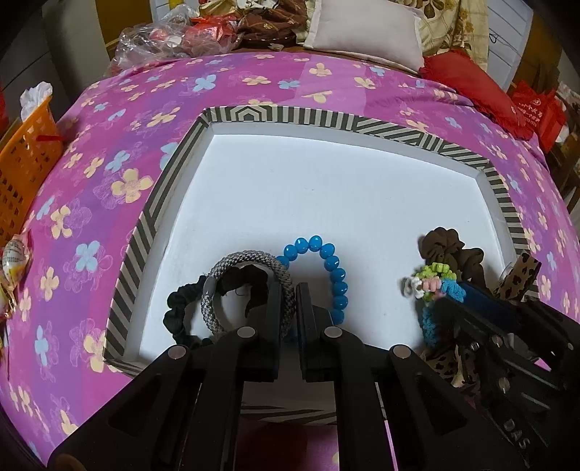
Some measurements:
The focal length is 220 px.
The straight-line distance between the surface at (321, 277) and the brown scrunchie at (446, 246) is 3.9 inches.
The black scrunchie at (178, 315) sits 4.4 inches from the camera.
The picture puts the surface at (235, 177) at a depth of 7.1 inches.
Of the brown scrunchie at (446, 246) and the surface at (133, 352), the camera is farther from the brown scrunchie at (446, 246).
